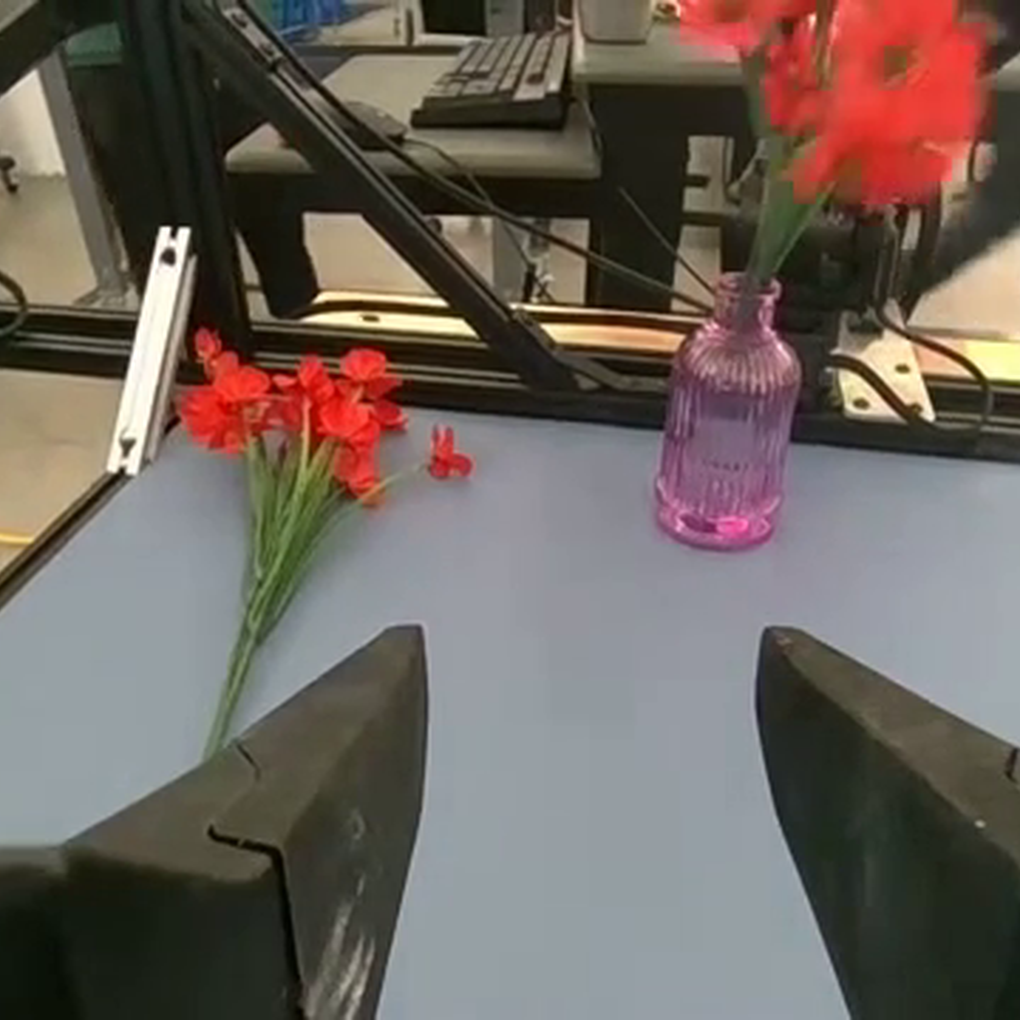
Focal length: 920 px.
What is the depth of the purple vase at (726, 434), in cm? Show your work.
Actual size: about 12.7 cm
Opposite edges: (709, 548), (749, 290)
Size in the image = sqrt((749 - 709)^2 + (548 - 290)^2) = 261 px
Distance = focal length * actual size / size in the image = 920 * 12.7 / 261 = 44.8 cm
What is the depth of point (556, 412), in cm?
56.8
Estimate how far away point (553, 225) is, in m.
0.890
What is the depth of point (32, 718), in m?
0.370
